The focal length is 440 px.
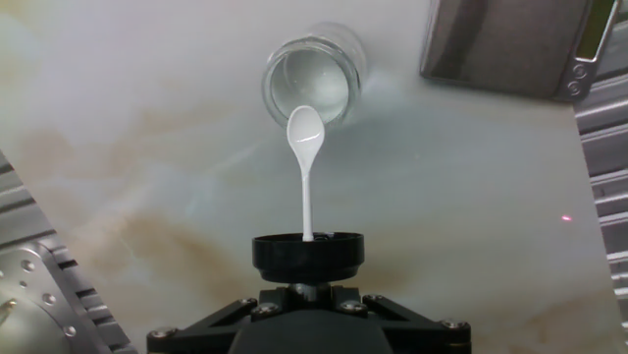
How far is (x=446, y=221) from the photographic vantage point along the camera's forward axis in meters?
0.403

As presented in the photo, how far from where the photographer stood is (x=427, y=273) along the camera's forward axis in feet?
1.403

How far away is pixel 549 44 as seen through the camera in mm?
321

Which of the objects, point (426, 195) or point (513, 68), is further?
point (426, 195)

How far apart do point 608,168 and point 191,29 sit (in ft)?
1.189

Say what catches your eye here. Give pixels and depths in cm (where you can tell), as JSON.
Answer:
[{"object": "black round lid", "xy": [309, 253]}, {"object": "jar", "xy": [313, 84], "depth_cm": 35.5}]

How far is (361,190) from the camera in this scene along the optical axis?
0.404m

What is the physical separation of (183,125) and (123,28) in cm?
9.4

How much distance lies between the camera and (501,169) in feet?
1.235

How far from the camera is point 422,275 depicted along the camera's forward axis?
1.407 ft

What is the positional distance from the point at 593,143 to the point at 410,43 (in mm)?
168

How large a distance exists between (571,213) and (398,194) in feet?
0.480

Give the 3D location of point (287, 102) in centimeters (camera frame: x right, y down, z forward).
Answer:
(-1.9, -4.6, 28.7)

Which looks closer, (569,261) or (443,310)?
(569,261)

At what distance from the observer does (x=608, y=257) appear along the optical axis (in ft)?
1.289

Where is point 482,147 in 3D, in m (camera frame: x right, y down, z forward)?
(0.138, -0.022, 0.372)

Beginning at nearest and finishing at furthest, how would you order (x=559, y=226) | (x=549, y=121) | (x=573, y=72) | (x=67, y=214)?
(x=573, y=72) < (x=549, y=121) < (x=559, y=226) < (x=67, y=214)

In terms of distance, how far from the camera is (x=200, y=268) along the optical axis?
18.37 inches
